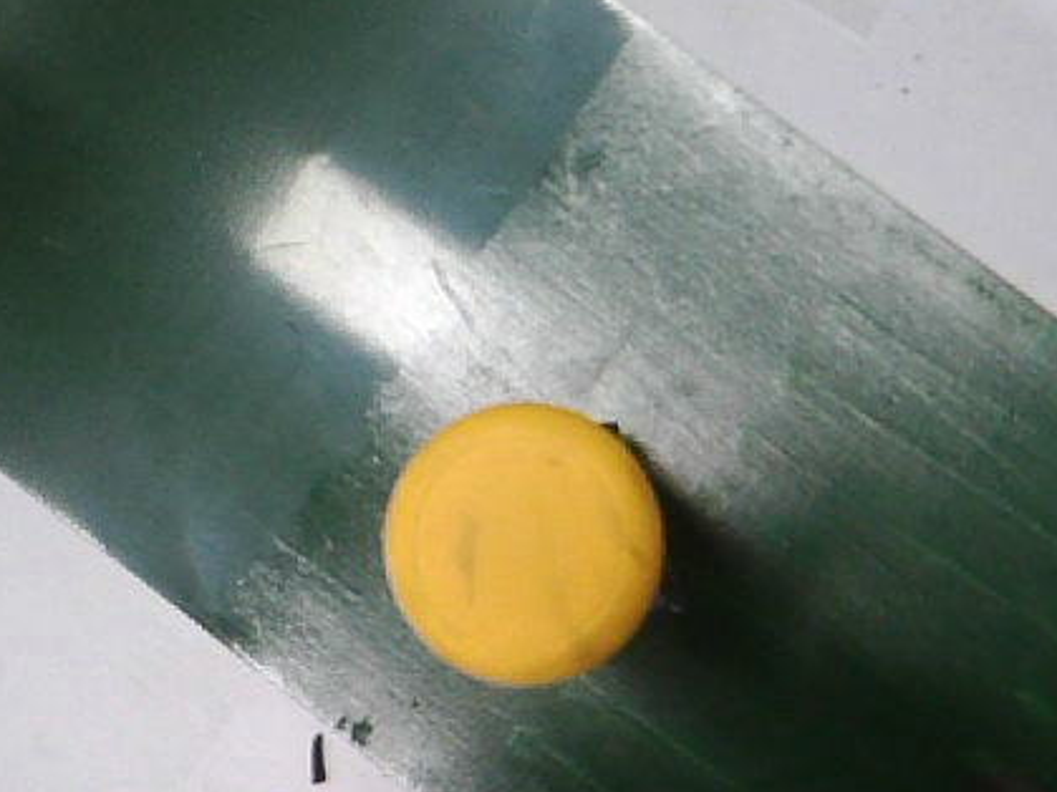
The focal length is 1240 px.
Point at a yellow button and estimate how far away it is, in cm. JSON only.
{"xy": [523, 518], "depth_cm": 15.4}
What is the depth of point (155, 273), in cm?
25.0
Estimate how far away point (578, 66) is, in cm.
24.3
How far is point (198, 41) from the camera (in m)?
0.251
